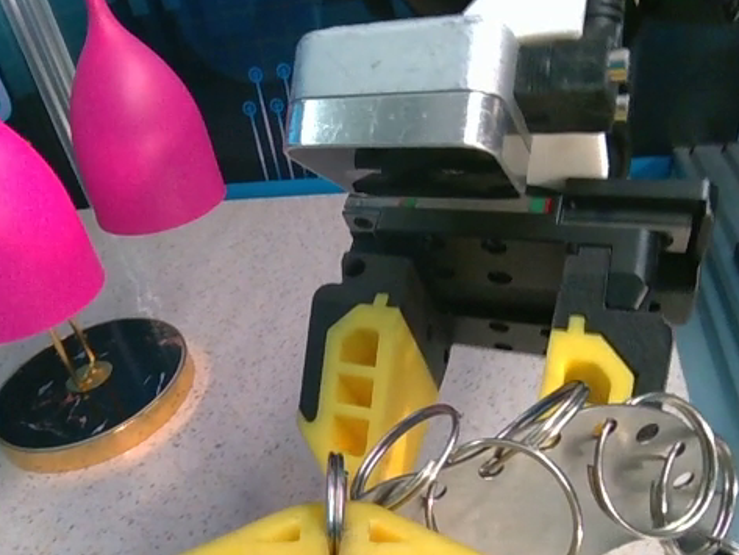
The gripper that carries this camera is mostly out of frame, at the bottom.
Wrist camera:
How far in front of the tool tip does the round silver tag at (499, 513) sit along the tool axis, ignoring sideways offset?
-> 17 millimetres
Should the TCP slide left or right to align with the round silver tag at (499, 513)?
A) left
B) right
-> B) right
